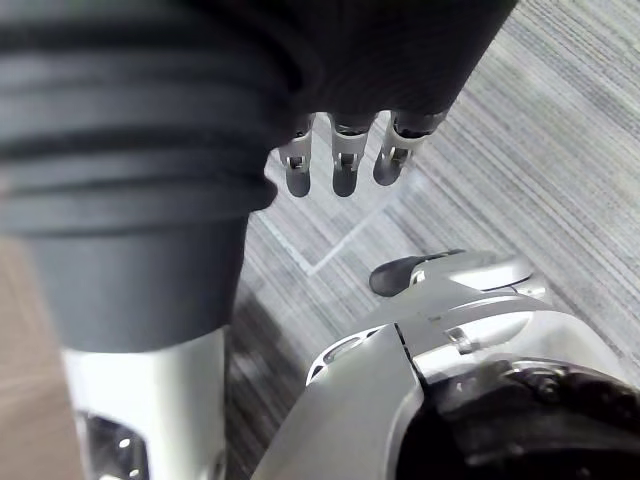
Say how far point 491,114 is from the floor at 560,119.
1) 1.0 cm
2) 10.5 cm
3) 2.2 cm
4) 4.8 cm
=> 2) 10.5 cm
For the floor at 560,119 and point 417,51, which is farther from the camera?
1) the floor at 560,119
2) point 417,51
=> 1) the floor at 560,119
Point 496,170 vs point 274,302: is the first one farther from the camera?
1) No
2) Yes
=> 1) No
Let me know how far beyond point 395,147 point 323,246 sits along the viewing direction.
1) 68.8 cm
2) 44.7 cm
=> 2) 44.7 cm
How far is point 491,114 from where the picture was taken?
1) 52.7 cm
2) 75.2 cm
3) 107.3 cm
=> 1) 52.7 cm
